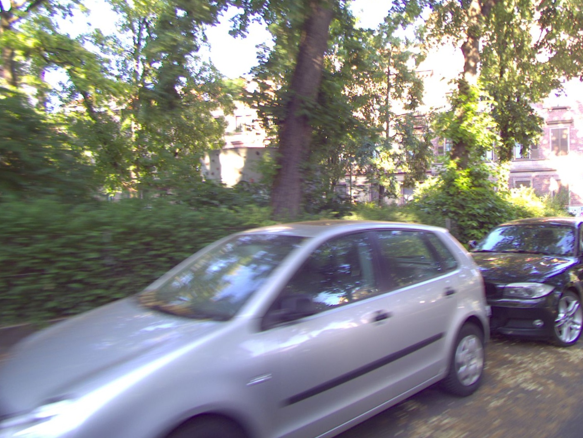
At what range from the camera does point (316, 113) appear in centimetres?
698

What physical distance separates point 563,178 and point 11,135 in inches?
1437

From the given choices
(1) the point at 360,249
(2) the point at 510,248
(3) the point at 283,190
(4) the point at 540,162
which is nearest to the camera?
(1) the point at 360,249

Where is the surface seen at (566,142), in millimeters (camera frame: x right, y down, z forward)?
(22181, -5917, 31540)

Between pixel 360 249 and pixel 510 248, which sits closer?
pixel 360 249

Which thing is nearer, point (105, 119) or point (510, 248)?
point (510, 248)

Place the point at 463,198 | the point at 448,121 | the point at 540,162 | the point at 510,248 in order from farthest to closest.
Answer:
the point at 540,162, the point at 448,121, the point at 463,198, the point at 510,248

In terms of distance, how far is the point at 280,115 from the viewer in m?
7.37

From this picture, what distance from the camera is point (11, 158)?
5868 millimetres

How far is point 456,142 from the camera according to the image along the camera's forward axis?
35.8ft

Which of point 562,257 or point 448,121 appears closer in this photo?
point 562,257

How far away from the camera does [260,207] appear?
7.63 meters

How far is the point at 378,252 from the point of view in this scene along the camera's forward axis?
4.70 meters

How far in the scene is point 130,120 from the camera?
24.4 metres

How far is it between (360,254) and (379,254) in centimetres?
29

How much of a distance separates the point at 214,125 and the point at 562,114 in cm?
2779

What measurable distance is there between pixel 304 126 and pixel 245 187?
2224 mm

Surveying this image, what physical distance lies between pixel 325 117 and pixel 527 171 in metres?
32.0

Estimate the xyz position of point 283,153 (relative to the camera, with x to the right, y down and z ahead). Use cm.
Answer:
(-14, -111, 726)

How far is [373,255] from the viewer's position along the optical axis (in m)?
4.64

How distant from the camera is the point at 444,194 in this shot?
413 inches

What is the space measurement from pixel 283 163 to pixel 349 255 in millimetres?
3152

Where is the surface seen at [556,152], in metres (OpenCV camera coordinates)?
(21.56, -5.20, 31.88)
